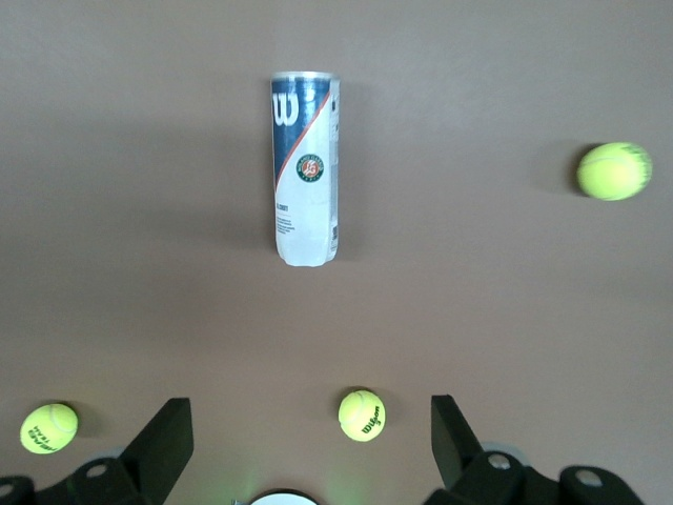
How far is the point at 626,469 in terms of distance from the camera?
26.25 inches

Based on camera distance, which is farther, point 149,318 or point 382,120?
point 149,318

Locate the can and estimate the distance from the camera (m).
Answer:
(306, 167), 0.435 m

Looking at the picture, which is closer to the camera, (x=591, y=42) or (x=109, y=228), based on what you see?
(x=591, y=42)

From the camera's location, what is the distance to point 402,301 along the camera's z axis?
1.853 ft

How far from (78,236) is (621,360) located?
2.580ft

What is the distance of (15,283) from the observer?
554 millimetres

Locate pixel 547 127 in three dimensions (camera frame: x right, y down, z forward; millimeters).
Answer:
(252, -153, 488)

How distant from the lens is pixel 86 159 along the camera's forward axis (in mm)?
499

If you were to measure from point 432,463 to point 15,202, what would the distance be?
716 millimetres

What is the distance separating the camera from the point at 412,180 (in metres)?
0.510

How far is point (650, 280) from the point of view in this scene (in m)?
0.554

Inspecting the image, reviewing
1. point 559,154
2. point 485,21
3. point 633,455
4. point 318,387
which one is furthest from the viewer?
point 633,455

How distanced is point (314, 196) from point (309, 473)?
1.589 ft

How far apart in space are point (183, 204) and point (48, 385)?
1.204 ft

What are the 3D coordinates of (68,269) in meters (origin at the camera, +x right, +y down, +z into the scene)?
(-0.366, 0.021, 0.547)

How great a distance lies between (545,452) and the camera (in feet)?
2.150

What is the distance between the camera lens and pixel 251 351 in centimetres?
59.1
